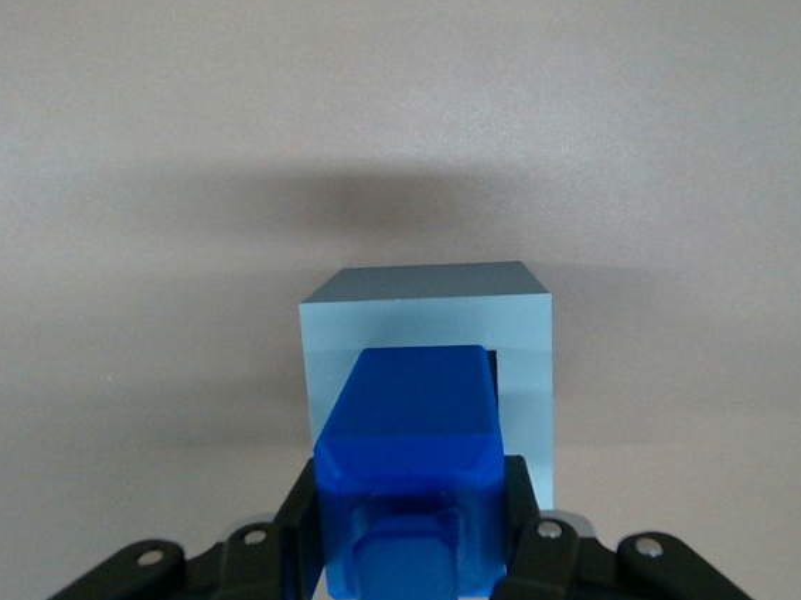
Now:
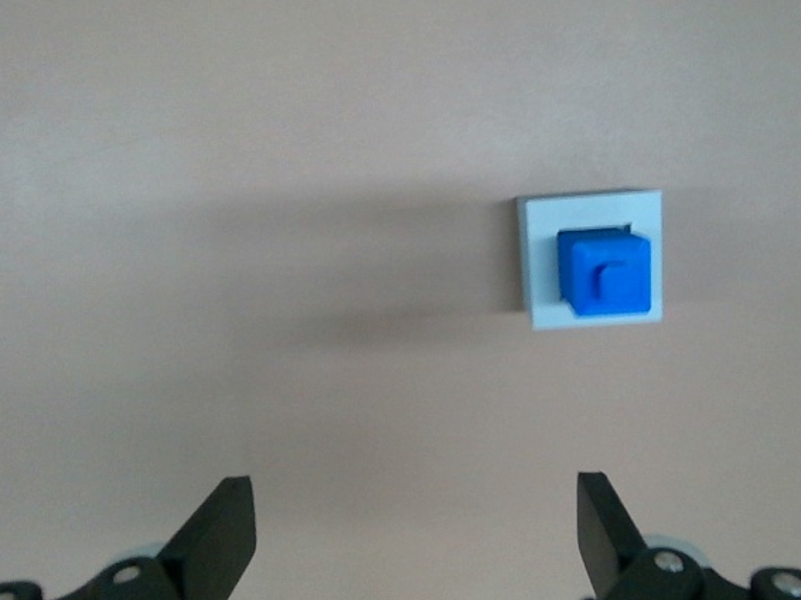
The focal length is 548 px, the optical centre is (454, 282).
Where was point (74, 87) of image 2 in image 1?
out of view
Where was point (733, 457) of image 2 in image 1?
out of view
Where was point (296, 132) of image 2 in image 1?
out of view
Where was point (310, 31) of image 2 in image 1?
out of view
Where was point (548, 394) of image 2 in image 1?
hidden
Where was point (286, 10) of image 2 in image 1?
out of view
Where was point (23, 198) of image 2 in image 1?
out of view
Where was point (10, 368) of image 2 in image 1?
out of view
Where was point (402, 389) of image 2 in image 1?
hidden
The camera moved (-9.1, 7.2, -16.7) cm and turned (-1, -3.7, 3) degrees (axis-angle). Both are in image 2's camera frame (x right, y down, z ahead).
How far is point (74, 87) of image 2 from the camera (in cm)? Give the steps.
Match in image 1: out of view, so can't triangulate
Depth ≈ 44.2 cm
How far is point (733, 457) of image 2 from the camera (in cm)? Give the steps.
Match in image 1: out of view, so can't triangulate
Depth ≈ 47.8 cm
